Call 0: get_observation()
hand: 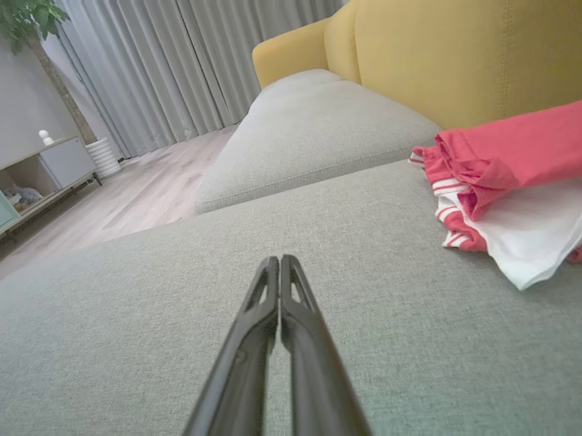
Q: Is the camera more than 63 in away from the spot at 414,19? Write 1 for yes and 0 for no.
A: 0
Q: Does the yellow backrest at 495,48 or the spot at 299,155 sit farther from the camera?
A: the spot at 299,155
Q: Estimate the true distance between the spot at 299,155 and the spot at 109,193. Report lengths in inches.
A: 92.9 in
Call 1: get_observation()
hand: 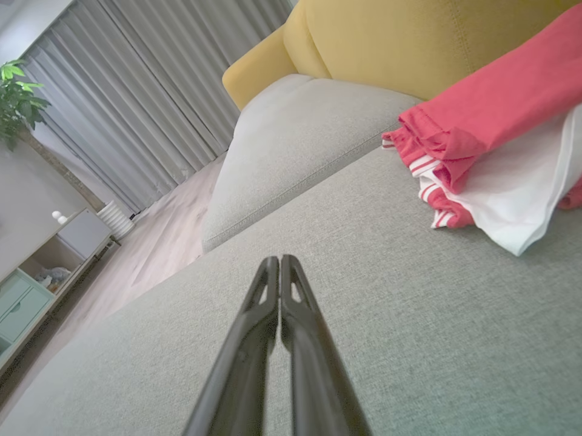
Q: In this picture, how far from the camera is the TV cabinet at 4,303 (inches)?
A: 66.3 in
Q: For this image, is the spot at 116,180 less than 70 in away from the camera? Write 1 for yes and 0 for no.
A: 0
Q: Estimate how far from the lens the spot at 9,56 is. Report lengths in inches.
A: 116.5 in
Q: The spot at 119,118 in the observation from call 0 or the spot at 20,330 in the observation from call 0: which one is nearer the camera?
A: the spot at 20,330 in the observation from call 0
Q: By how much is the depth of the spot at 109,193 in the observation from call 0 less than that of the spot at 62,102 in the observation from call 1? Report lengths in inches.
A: 32.6 in
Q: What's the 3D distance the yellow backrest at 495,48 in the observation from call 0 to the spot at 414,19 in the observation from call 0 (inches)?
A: 11.8 in
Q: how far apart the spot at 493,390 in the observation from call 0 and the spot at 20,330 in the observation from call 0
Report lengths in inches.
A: 16.3 in
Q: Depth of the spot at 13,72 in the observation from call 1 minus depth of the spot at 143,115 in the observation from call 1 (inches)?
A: -32.1 in
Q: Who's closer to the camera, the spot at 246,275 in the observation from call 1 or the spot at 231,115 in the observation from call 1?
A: the spot at 246,275 in the observation from call 1
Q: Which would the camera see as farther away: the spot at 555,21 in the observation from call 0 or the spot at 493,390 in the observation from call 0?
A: the spot at 555,21 in the observation from call 0
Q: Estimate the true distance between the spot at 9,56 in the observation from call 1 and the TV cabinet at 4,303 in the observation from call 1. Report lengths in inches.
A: 110.0 in
